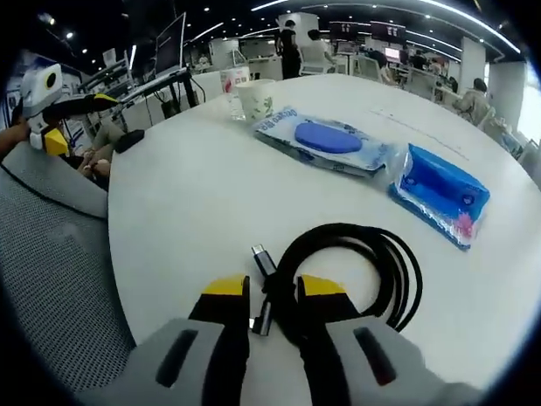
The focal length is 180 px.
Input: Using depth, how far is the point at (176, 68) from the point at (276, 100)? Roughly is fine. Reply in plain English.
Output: The point at (176, 68) and the point at (276, 100) are 0.41 metres apart.
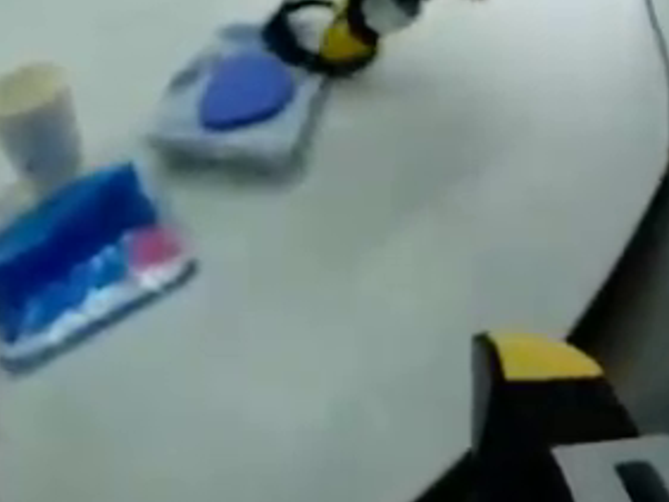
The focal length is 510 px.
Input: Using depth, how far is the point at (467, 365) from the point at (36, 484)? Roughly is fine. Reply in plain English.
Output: The point at (467, 365) and the point at (36, 484) are 0.22 metres apart.
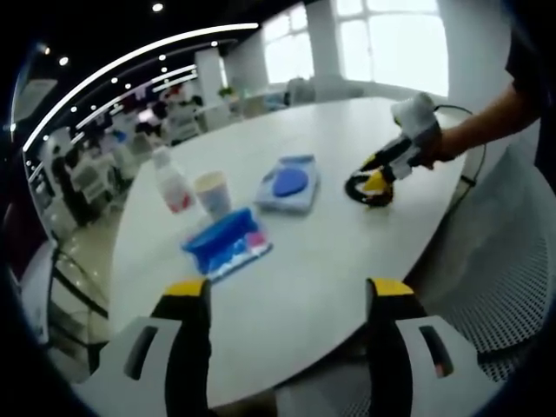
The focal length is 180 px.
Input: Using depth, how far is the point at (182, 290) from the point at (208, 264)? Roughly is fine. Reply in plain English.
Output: The point at (182, 290) and the point at (208, 264) are 0.18 metres apart.
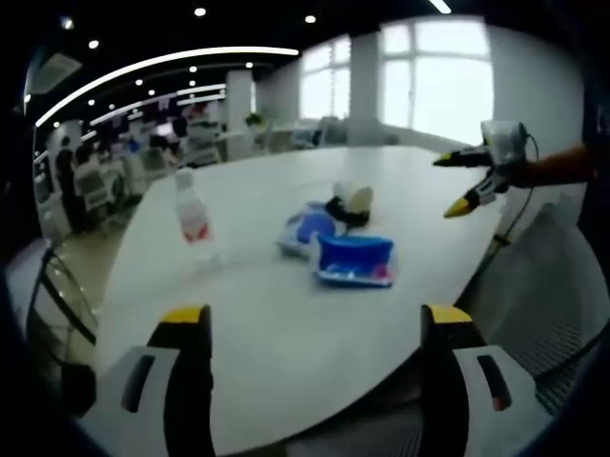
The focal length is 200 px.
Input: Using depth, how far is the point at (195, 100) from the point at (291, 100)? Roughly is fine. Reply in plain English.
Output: The point at (195, 100) and the point at (291, 100) are 2.89 metres apart.
